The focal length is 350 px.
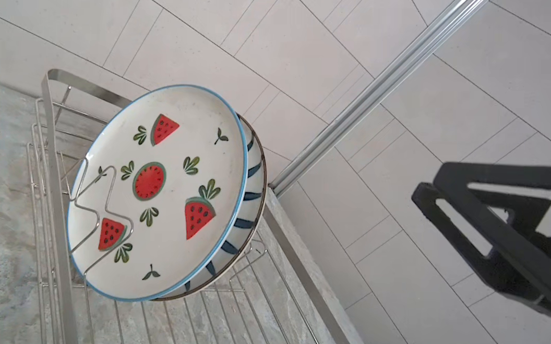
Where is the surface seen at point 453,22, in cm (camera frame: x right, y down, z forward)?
(34.3, -28.5, 82.3)

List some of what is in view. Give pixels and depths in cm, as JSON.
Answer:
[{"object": "watermelon plate", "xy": [162, 193], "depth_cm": 31.1}]

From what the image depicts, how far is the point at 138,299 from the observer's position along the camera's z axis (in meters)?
0.263

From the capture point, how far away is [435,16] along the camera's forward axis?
0.827m

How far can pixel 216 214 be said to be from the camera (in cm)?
28.3

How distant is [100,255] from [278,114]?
0.557 metres

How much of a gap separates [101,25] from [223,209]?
0.358m

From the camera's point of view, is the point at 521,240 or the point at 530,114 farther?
the point at 530,114

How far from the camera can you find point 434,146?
2.651ft

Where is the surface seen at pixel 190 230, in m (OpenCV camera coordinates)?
(-0.073, 0.046, 0.286)

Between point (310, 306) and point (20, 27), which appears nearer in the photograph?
point (20, 27)

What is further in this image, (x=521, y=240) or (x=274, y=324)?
(x=274, y=324)

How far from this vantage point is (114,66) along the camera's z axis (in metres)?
0.514

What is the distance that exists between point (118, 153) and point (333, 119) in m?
0.643

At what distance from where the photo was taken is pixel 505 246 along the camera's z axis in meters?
0.208

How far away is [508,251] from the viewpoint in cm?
20.6

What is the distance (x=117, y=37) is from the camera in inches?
19.16

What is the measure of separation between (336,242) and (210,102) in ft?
2.014
